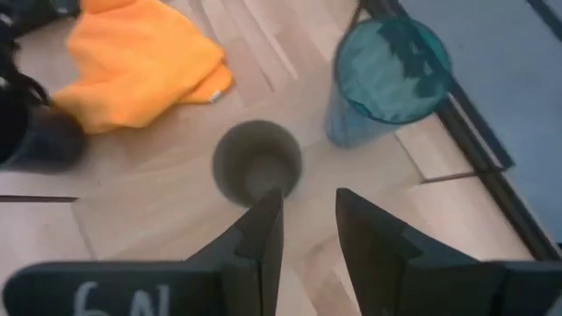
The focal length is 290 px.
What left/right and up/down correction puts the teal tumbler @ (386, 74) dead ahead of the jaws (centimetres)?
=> right 9.5 cm / up 3.3 cm
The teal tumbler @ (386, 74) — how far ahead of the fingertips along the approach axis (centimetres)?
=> 19.6 cm
